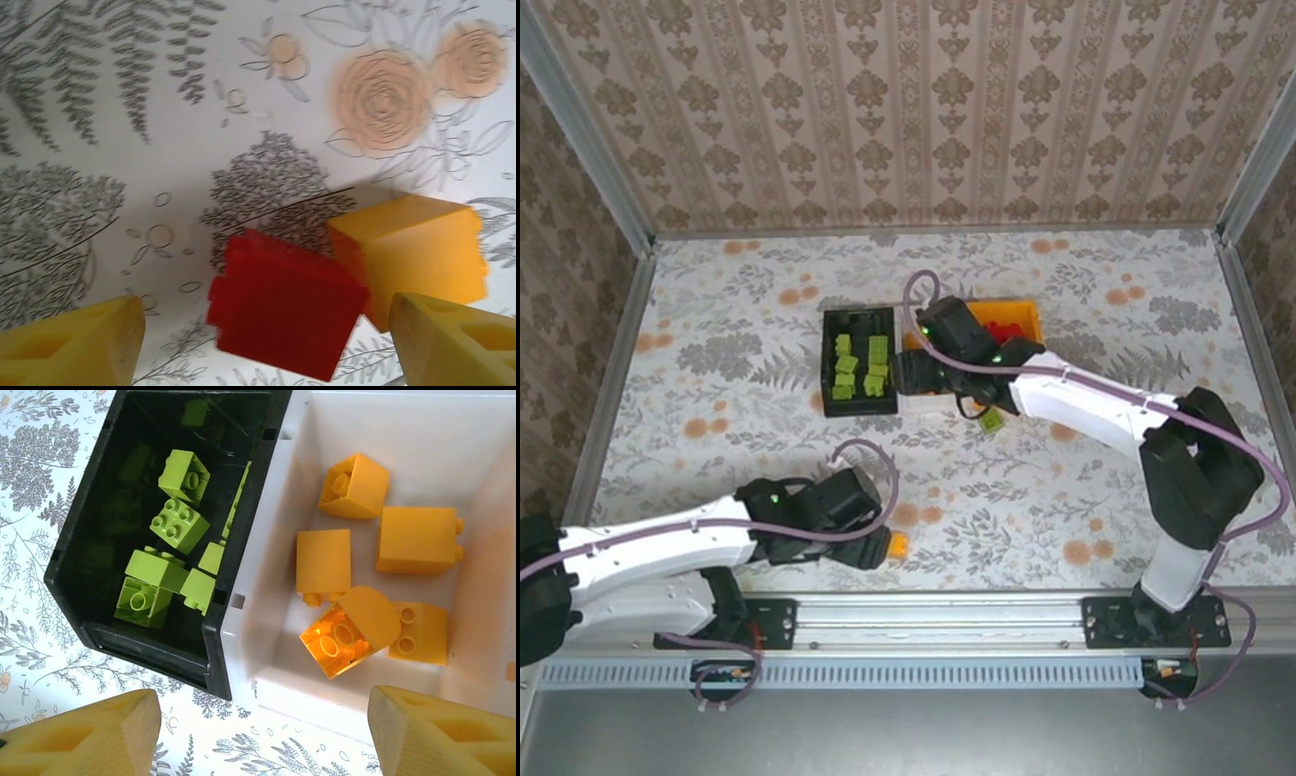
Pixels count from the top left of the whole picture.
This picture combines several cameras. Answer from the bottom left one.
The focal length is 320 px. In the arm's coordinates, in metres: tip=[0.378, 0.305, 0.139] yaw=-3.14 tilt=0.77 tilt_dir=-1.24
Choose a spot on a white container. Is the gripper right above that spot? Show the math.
White container: pixel (274, 551)
Where the gripper would land: (305, 689)
Gap right in the picture ≈ -0.009 m
Gap up in the picture ≈ 0.068 m
Picture right, in the arm's axes = (cos(yaw), sin(yaw)) = (cos(-3.14), sin(-3.14)) = (-1.000, -0.002)
Picture up, in the arm's axes = (-sin(yaw), cos(yaw)) = (0.002, -1.000)
Move = gap right × picture right + gap up × picture up = -0.009 × (-1.000, -0.002) + 0.068 × (0.002, -1.000) = (0.009, -0.068) m
New position = tip + move = (0.378, 0.305) + (0.009, -0.068) = (0.387, 0.237) m
Distance to move = √(0.009² + (-0.068)²) = 0.069 m
Lined up (within 0.02 m)? 0.069 ≥ 0.02, so no
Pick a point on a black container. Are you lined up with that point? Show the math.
Black container: pixel (137, 639)
Where the gripper would land: (305, 689)
Gap right in the picture ≈ -0.106 m
Gap up in the picture ≈ 0.030 m
Picture right, in the arm's axes = (cos(yaw), sin(yaw)) = (cos(-3.14), sin(-3.14)) = (-1.000, -0.002)
Picture up, in the arm's axes = (-sin(yaw), cos(yaw)) = (0.002, -1.000)
Move = gap right × picture right + gap up × picture up = -0.106 × (-1.000, -0.002) + 0.030 × (0.002, -1.000) = (0.106, -0.030) m
New position = tip + move = (0.378, 0.305) + (0.106, -0.030) = (0.484, 0.275) m
Distance to move = √(0.106² + (-0.030)²) = 0.110 m
Lined up (within 0.02 m)? 0.110 ≥ 0.02, so no
